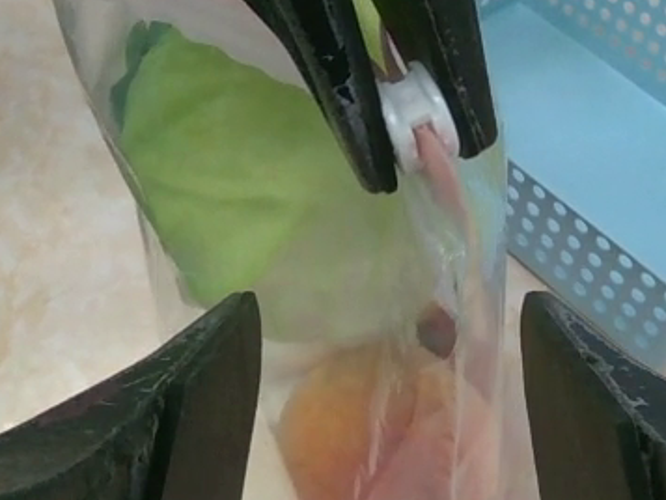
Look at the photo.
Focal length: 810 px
| nearer item, the point at (x=549, y=204) vs the point at (x=582, y=196) | the point at (x=549, y=204) |
| 3D dist the point at (x=582, y=196) to the point at (x=513, y=131) | 6.9 centimeters |
| the point at (x=83, y=450) depth (from camera) | 8.2 centimeters |
| the point at (x=633, y=269) depth value | 40.3 centimeters |
| larger camera distance the point at (x=513, y=131) or the point at (x=226, y=368) | the point at (x=513, y=131) |
| the point at (x=605, y=90) camera depth | 57.7 centimeters |
